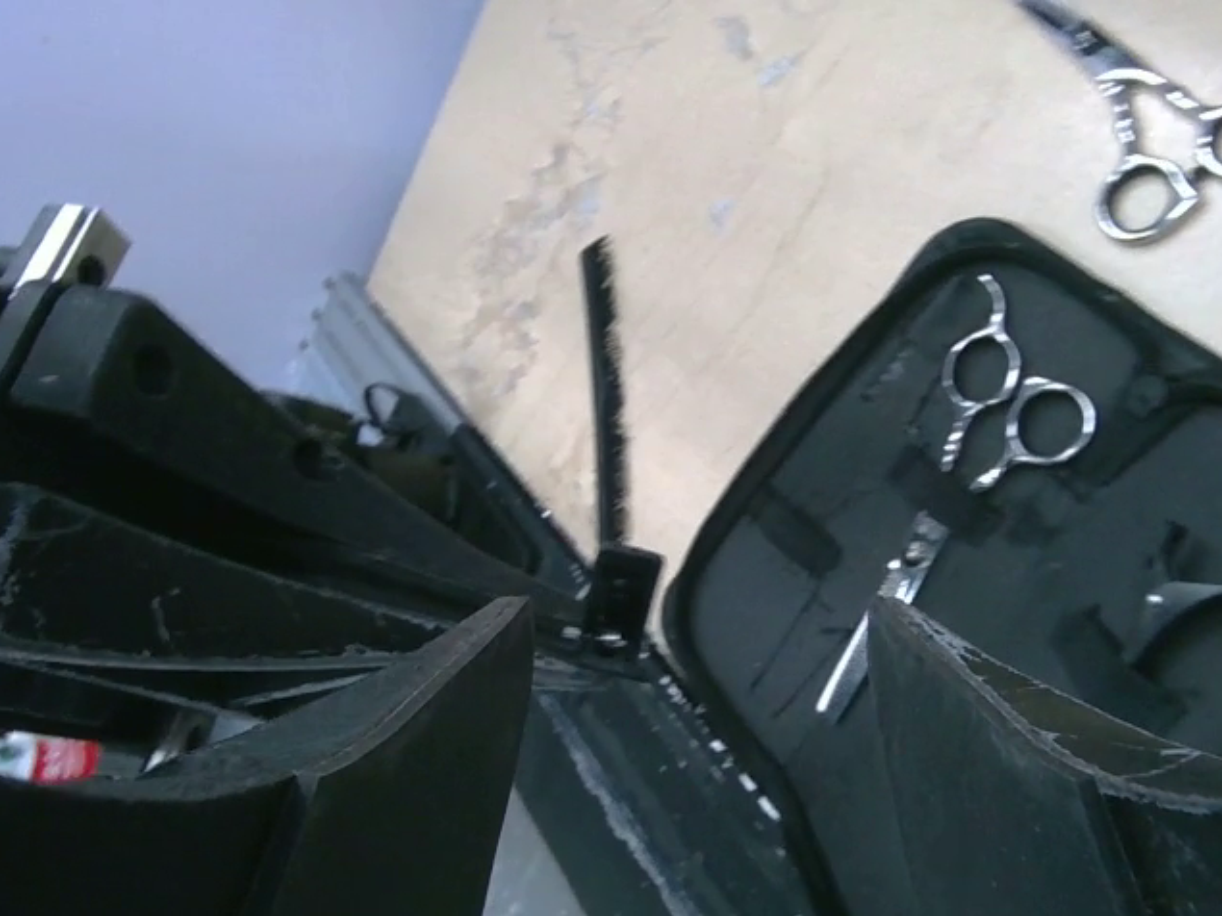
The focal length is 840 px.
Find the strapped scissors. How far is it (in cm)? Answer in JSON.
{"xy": [1119, 72], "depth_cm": 27.9}
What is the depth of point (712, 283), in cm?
39.6
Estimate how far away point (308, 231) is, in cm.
64.8
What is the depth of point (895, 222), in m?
0.33
